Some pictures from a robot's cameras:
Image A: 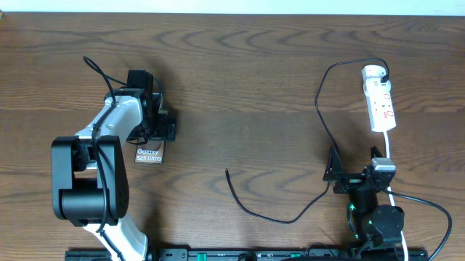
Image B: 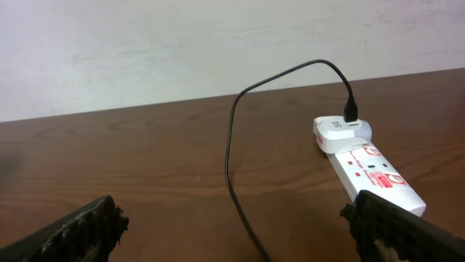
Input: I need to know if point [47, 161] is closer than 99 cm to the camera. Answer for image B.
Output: Yes.
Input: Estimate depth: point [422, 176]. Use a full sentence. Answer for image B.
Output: The scene depth at point [422, 176] is 30.6 cm.
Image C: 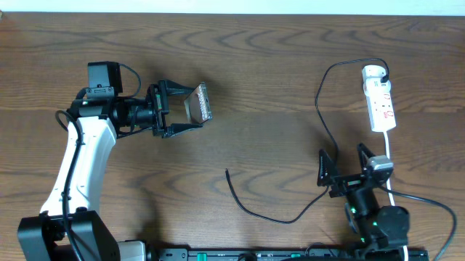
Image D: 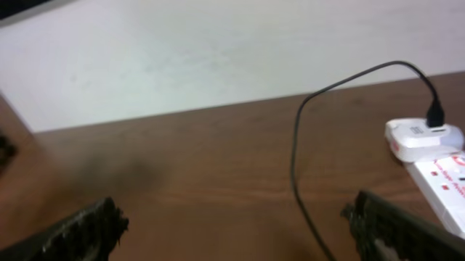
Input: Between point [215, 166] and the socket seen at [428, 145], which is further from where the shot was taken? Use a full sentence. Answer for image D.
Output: Ranking the socket seen at [428, 145] and point [215, 166] by depth, the farther comes out as point [215, 166].
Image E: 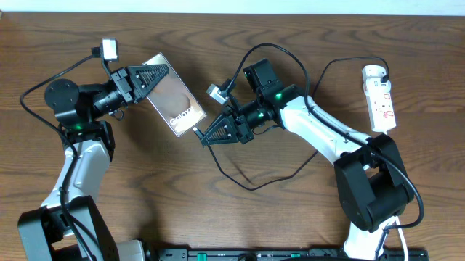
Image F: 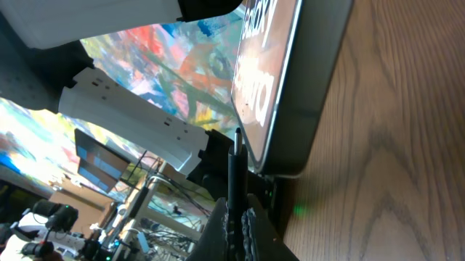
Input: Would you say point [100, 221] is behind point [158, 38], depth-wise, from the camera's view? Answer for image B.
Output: No.
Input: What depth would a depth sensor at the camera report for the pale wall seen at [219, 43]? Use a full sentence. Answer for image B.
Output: The distance from the camera to the pale wall seen at [219, 43] is 55.1 cm.
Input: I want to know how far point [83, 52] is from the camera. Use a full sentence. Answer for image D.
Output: Looking through the camera, point [83, 52] is about 69.2 cm away.
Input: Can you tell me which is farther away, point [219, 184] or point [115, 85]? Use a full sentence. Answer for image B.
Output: Measured from the camera, the farther of point [219, 184] and point [115, 85] is point [115, 85].
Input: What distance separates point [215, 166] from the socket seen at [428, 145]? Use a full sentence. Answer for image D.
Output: The distance from point [215, 166] to the socket seen at [428, 145] is 31.8 cm.
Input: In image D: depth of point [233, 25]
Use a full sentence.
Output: Point [233, 25] appears at a camera distance of 55.0 cm.
